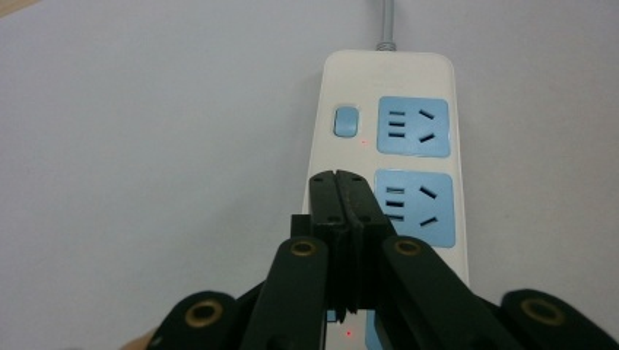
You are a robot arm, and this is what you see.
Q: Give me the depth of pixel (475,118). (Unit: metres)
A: about 0.188 m
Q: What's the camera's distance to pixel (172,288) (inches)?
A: about 6.3 in
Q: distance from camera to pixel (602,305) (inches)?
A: about 5.6 in
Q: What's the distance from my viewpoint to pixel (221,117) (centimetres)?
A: about 20.4 cm
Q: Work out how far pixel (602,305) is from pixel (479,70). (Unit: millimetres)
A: about 142 mm
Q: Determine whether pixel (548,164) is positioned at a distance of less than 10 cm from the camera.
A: no
